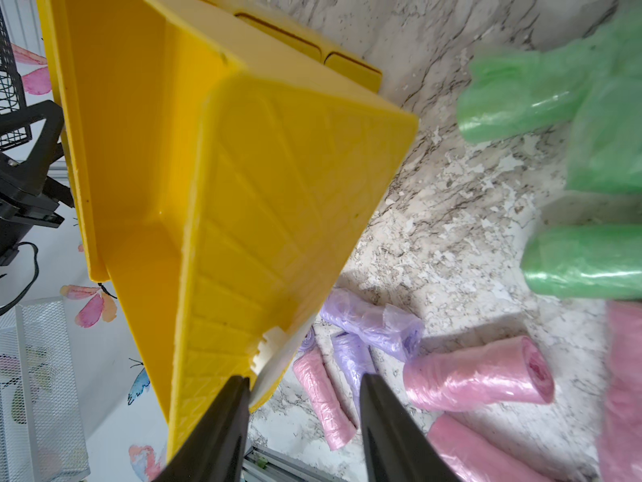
> Work out how far the spot at pixel [84, 419] is from the spot at pixel [520, 209]. Use metres. Return JSON.
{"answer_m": 0.764}
> Work out how far the spot at pixel [33, 119] is from the green rolls located at [595, 266]. Use metres. Return JSON.
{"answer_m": 0.395}
> Work out how far the spot at pixel [94, 370] is from the spot at pixel [7, 186]. Use metres. Return JSON.
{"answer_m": 0.496}
> Work out how far the spot at pixel [91, 419] is from the spot at pixel [68, 301]. Use metres. Return JSON.
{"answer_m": 0.232}
> Say whether the green rolls located at [595, 266] sits closer to the lens than the spot at pixel [520, 209] does. Return JSON.
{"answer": true}
> closest to cam between the spot at pixel [91, 419] and the spot at pixel [7, 186]? Return JSON.
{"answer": "spot at pixel [7, 186]"}
> does the spot at pixel [68, 301] exceed 0.23 metres in distance from the camera
Return JSON.
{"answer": true}
> What's the range from the camera to the spot at pixel [33, 119] in metres? Return JSON.
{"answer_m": 0.203}
